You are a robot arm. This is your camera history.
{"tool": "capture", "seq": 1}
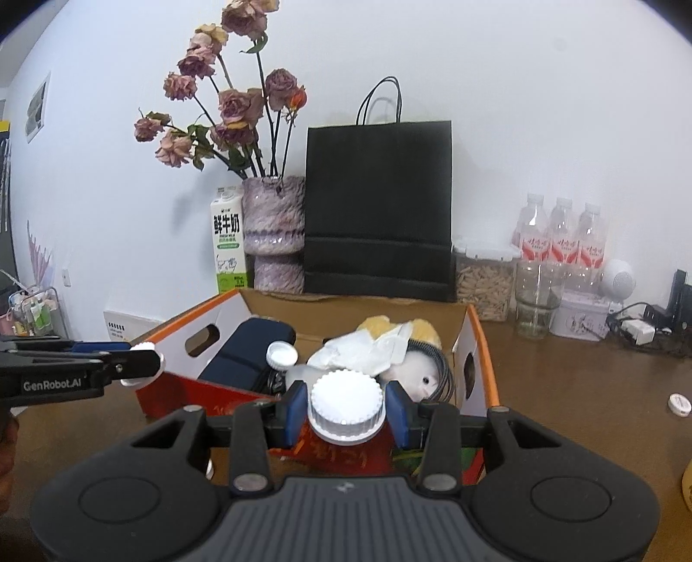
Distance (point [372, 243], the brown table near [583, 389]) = 390 millimeters
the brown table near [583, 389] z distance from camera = 307 millimeters
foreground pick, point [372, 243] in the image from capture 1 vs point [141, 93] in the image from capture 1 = Point [372, 243] in the image from capture 1
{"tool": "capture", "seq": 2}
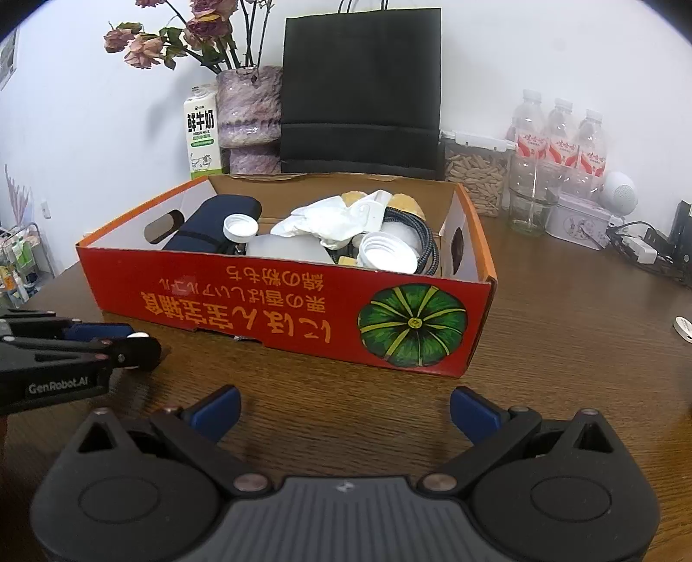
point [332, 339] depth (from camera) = 191 millimeters
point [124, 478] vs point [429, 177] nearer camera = Point [124, 478]
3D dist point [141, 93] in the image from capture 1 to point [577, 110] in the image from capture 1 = 1152 millimeters
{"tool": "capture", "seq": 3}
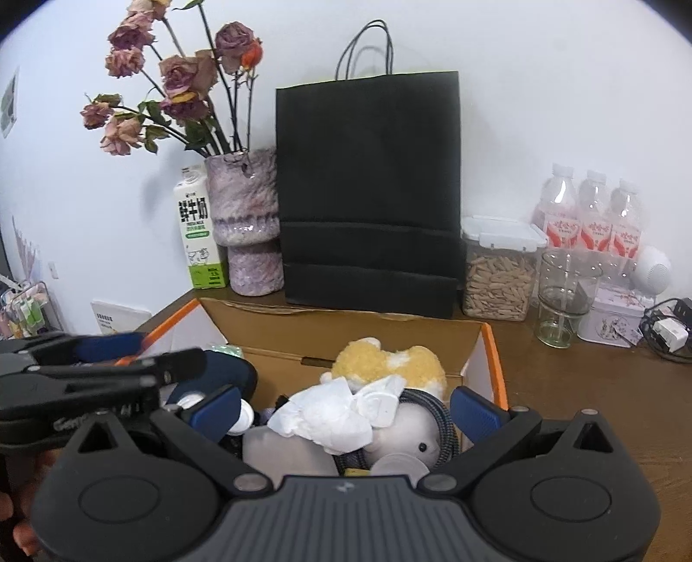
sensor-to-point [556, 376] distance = 306 millimeters
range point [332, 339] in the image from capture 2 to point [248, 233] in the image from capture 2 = 127 millimeters
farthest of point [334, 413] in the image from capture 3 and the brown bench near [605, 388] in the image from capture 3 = The brown bench near [605, 388] in the image from capture 3
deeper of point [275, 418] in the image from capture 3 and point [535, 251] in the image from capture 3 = Point [535, 251] in the image from capture 3
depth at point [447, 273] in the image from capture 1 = 495 millimeters
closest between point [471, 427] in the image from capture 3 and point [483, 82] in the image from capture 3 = Point [471, 427] in the image from capture 3
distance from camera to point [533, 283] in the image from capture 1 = 458 millimeters
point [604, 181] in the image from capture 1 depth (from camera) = 437 millimeters
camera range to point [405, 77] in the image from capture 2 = 364 millimeters
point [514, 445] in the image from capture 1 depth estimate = 67 millimeters
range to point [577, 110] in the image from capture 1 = 404 millimeters
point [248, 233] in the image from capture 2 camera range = 255 millimeters
